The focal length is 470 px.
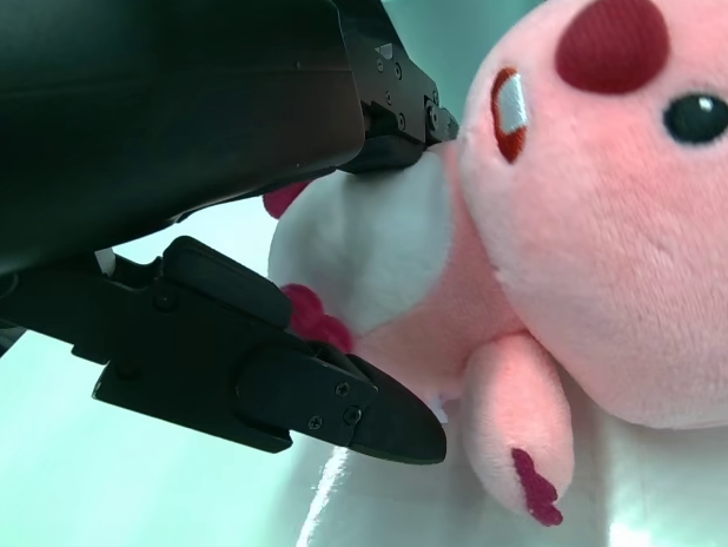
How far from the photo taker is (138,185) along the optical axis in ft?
0.20

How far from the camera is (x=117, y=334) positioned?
0.248 feet

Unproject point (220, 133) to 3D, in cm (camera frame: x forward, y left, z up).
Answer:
(6.7, 2.0, 2.0)

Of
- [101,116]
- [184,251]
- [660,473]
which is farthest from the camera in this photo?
[660,473]

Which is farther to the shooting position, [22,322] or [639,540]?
[639,540]

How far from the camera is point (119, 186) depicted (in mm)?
61

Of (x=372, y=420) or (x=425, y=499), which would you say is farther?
(x=425, y=499)

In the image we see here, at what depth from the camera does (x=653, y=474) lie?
0.12 meters

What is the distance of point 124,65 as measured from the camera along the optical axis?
59 mm

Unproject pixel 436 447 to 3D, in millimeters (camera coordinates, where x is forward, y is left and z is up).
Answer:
(109, -17, -41)

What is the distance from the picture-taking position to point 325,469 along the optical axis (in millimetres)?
172

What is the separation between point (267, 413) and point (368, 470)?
0.291 ft

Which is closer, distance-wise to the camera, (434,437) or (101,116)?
(101,116)

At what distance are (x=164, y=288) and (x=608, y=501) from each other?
0.12m

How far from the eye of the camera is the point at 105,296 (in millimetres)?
74

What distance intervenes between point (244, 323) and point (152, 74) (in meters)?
0.04

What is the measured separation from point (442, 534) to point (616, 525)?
4.8 cm

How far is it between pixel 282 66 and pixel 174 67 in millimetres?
18

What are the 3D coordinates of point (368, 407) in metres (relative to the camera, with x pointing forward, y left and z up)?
(0.098, -0.001, -0.028)

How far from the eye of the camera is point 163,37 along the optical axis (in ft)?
0.20

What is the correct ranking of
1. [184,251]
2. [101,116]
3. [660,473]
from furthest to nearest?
[660,473], [184,251], [101,116]

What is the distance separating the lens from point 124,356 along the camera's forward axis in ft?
0.25

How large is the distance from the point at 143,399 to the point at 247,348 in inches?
0.75
